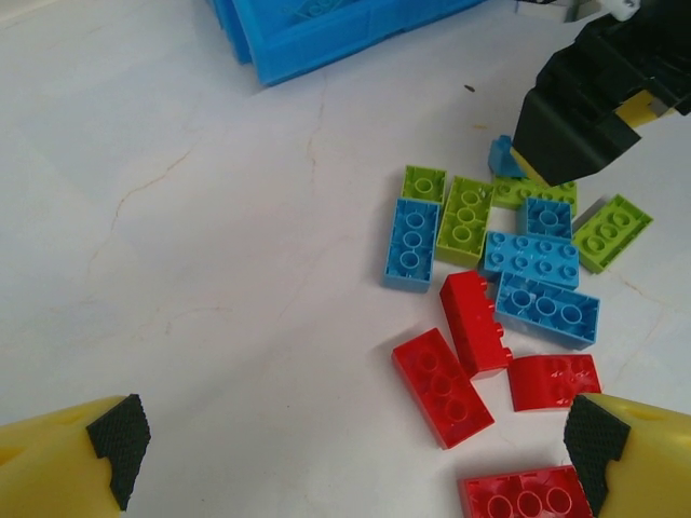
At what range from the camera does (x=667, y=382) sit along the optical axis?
270 millimetres

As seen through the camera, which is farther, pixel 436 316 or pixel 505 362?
pixel 436 316

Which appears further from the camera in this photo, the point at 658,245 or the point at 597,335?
the point at 658,245

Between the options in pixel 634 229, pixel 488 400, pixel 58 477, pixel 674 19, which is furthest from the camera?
pixel 634 229

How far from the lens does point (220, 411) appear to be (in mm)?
265

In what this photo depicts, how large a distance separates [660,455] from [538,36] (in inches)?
18.21

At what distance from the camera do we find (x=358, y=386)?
27.1 cm

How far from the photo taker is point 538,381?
0.839 feet

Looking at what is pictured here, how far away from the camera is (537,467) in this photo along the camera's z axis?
24.9cm

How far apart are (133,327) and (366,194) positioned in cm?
19.6

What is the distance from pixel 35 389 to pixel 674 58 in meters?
0.410

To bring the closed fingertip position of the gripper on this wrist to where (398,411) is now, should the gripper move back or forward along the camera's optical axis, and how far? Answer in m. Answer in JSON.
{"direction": "forward", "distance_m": 0.170}

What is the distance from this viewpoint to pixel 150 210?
33.5cm

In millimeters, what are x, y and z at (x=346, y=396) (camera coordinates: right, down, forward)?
(0, 88, 269)

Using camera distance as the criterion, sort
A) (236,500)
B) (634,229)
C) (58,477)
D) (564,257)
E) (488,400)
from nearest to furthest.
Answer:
(58,477) → (236,500) → (488,400) → (564,257) → (634,229)

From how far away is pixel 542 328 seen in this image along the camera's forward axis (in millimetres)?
266

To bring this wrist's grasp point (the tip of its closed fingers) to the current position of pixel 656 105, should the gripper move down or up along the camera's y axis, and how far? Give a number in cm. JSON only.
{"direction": "up", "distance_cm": 11.2}

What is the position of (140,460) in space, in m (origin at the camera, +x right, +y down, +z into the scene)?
(-0.046, 0.045, 0.095)

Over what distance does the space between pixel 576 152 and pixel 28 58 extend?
0.500 metres

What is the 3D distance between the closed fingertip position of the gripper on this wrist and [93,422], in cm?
5.1

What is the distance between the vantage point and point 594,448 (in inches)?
3.27

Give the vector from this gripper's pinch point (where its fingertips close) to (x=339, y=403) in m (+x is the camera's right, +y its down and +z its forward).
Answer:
(-0.006, 0.056, 0.173)

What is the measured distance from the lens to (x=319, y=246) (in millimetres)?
318

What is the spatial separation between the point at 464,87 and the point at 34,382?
0.412 m

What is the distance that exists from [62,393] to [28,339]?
50 mm

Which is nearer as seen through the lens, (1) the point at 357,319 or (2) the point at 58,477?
(2) the point at 58,477

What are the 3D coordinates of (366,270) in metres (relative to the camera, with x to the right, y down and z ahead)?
(0.015, 0.009, 0.309)
